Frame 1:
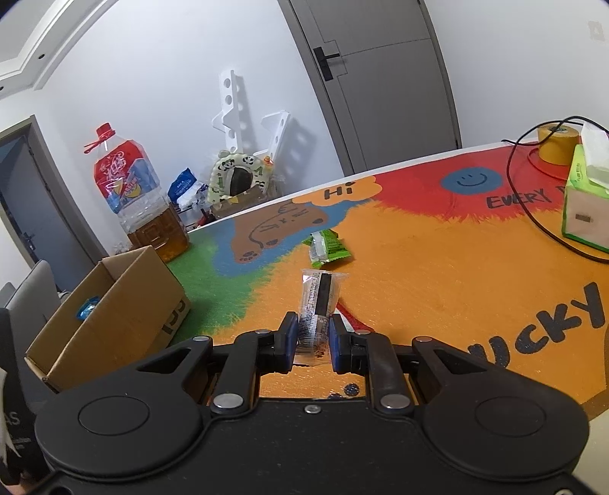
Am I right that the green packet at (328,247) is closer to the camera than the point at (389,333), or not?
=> nope
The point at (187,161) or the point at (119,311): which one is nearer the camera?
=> the point at (119,311)
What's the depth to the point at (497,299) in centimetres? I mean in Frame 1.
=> 19.8 centimetres
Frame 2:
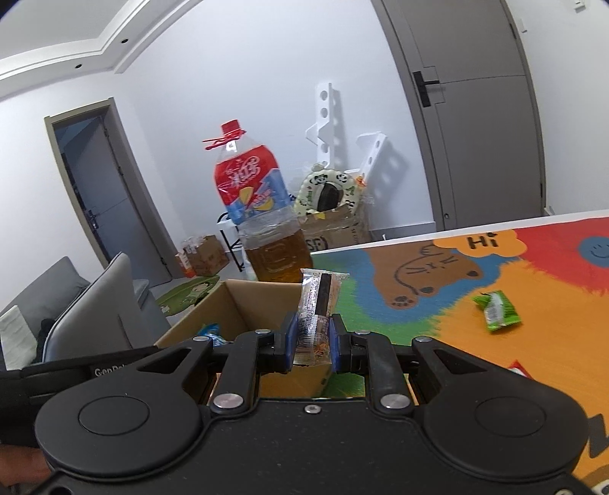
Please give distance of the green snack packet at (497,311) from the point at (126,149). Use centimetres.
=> 294.5 centimetres
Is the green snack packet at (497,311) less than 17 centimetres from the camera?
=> nope
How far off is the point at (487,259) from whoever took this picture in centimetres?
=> 37.1 centimetres
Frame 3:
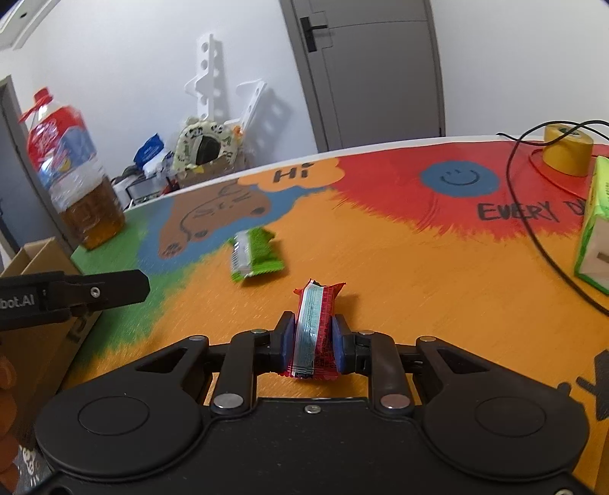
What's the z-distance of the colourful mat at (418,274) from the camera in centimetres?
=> 19.9 centimetres
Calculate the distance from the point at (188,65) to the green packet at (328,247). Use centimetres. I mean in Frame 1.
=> 193.6 centimetres
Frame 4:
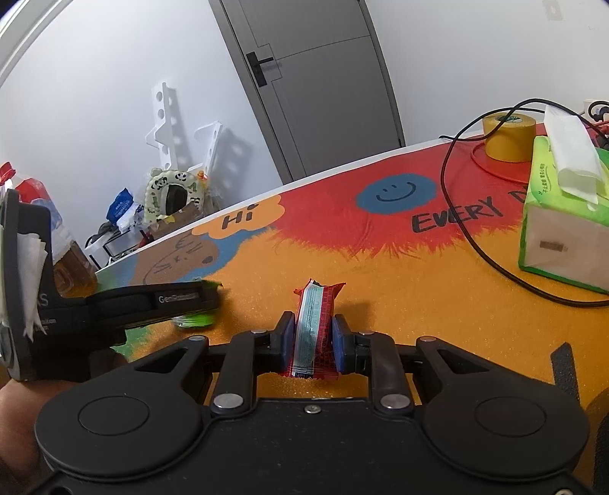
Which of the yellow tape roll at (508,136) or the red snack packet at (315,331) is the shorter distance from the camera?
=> the red snack packet
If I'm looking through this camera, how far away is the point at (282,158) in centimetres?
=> 176.7 centimetres
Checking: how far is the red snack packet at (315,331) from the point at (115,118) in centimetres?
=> 206.9 centimetres
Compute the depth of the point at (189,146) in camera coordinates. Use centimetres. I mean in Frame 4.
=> 162.3 centimetres
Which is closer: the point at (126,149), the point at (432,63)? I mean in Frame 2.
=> the point at (432,63)
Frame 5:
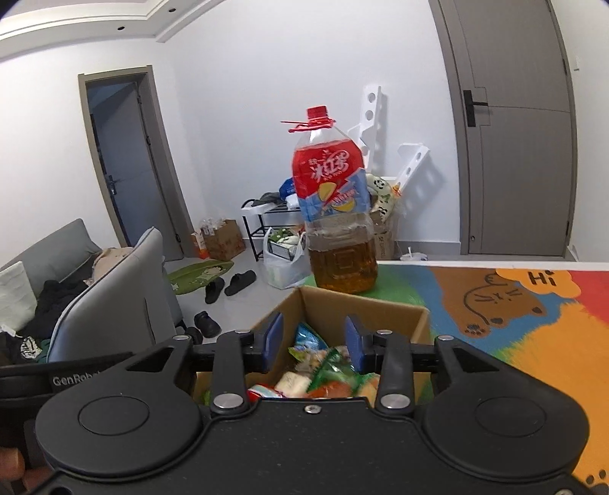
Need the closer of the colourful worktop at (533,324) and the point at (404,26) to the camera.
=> the colourful worktop at (533,324)
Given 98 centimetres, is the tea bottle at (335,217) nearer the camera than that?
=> yep
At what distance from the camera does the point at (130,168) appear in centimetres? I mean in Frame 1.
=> 40.6 centimetres
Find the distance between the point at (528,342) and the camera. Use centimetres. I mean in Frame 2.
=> 22.5 centimetres
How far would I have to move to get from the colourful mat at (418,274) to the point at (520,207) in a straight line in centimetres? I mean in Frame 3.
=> 12.7 centimetres
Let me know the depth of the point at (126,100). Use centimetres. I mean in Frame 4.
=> 136.9 centimetres
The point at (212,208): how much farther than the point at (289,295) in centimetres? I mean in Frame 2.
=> 214.3 centimetres
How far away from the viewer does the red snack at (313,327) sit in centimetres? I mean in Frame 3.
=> 13.5 centimetres
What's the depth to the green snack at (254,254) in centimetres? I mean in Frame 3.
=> 22.5 centimetres
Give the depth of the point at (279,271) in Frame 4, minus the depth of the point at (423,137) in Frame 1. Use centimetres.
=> -145.2 centimetres
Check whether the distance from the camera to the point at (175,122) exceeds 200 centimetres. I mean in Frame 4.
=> nope
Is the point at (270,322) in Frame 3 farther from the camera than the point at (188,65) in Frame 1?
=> nope
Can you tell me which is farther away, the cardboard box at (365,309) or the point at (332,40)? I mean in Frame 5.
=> the point at (332,40)
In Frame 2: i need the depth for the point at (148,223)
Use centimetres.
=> 252.6 centimetres
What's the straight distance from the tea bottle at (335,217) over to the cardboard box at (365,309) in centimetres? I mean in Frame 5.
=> 16.9 centimetres
